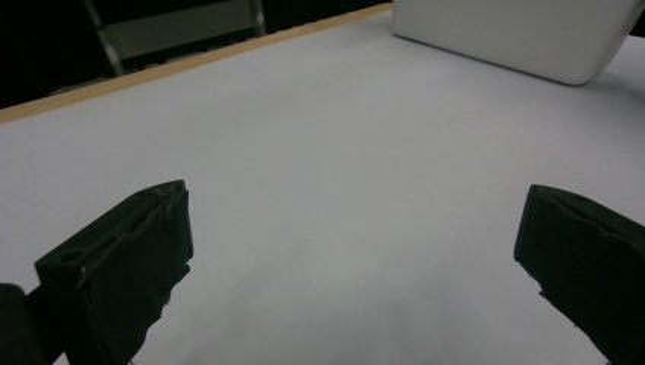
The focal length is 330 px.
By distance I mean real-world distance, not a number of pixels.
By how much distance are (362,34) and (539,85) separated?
0.259 m

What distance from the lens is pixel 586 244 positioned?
70 millimetres

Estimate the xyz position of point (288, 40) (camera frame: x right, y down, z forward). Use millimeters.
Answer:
(-51, -213, 491)

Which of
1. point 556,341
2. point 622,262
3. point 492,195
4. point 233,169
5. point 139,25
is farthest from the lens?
point 139,25

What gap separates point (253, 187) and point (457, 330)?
0.160 m

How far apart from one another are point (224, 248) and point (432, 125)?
0.211 metres

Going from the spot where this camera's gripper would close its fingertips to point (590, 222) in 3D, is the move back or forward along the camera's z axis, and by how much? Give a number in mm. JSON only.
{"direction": "back", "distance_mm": 44}

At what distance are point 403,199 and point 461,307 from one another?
0.082m

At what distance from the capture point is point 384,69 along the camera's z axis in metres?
0.401

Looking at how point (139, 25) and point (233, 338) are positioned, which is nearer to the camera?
point (233, 338)

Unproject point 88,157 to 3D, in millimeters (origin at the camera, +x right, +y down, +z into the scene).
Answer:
(-199, -22, 279)

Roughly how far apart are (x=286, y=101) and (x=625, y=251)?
31.4 cm

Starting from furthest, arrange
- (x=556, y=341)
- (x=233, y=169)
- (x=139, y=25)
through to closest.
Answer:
(x=139, y=25) > (x=233, y=169) > (x=556, y=341)

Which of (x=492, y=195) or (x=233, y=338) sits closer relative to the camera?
(x=233, y=338)

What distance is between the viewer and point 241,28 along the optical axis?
180.2 cm

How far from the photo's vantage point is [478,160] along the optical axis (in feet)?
0.861

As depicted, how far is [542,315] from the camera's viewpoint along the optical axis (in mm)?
167

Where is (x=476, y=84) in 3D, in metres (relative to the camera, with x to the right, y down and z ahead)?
(0.170, -0.109, 0.363)

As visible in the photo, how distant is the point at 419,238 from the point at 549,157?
0.146m

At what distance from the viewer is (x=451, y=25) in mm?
413

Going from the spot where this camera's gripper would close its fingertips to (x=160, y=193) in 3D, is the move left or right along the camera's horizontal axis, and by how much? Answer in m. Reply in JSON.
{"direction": "left", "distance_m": 0.048}

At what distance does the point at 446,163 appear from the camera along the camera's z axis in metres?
0.260

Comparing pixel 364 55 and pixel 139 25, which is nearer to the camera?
pixel 364 55

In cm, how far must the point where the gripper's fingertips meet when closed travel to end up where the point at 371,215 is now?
11.1

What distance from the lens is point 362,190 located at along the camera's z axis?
24.0 cm

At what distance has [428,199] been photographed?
231 millimetres

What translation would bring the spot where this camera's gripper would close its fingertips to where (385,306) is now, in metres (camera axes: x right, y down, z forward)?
(0.023, 0.057, 0.059)
